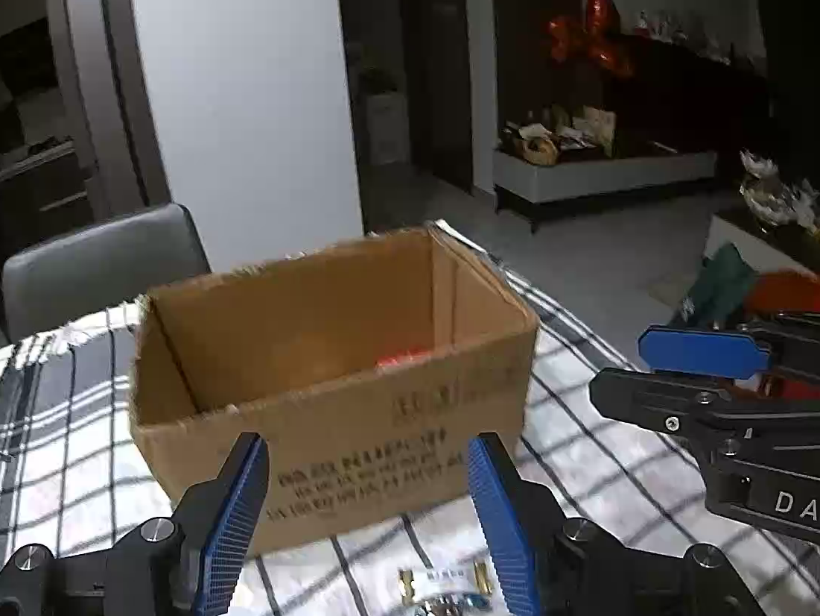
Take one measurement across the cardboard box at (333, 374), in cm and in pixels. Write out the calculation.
Actual size ≈ 19.9 cm
Edge pixels: (306, 256), (368, 522)
Size in pixels = sqrt((368 - 306)^2 + (522 - 256)^2) = 273 px
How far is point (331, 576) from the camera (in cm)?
28.1
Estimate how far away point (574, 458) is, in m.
0.338
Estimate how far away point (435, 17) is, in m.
2.507
